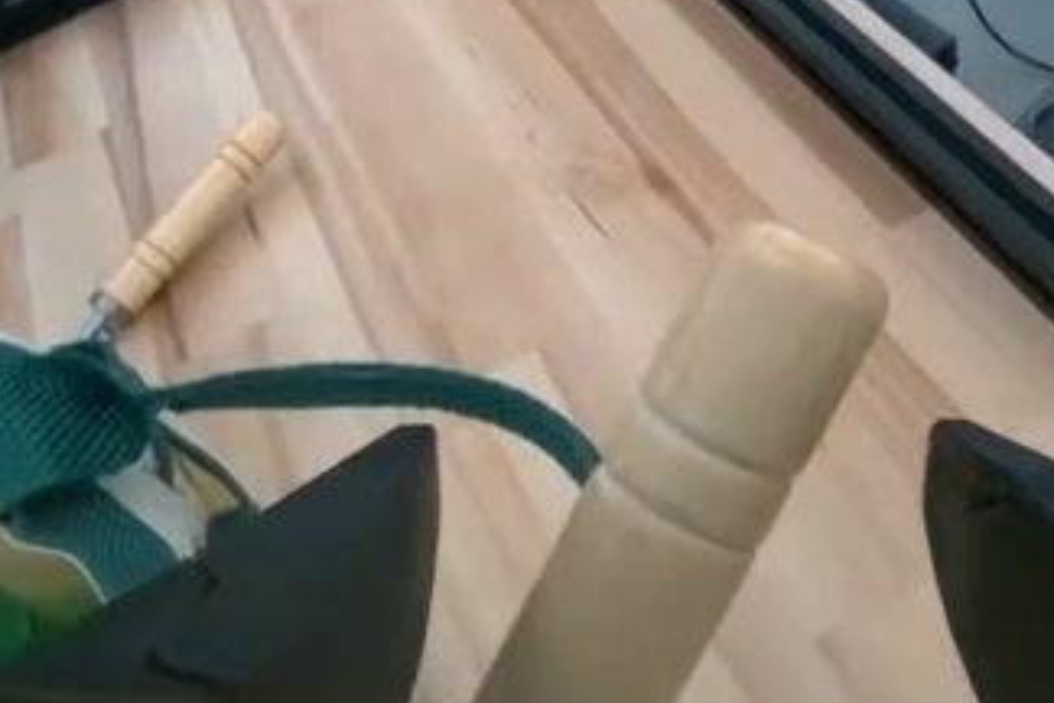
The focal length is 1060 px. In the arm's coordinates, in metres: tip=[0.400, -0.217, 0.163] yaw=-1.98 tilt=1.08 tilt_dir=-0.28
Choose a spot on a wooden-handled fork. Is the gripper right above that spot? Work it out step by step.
Wooden-handled fork: at (678, 476)
Where the gripper would land: (691, 464)
Gap right in the picture ≈ 0.000 m
Gap up in the picture ≈ -0.009 m
Picture right, in the arm's axes = (cos(yaw), sin(yaw)) = (cos(-1.98), sin(-1.98)) = (-0.398, -0.917)
Picture up, in the arm's axes = (-sin(yaw), cos(yaw)) = (0.917, -0.398)
Move = gap right × picture right + gap up × picture up = 0.000 × (-0.398, -0.917) + (-0.009) × (0.917, -0.398) = (-0.008, 0.004) m
Goal = tip + move = (0.400, -0.217) + (-0.008, 0.004) = (0.392, -0.213) m
Distance to move = √((-0.008)² + 0.004²) = 0.009 m
Lined up (within 0.02 m)? 0.009 < 0.02, so yes
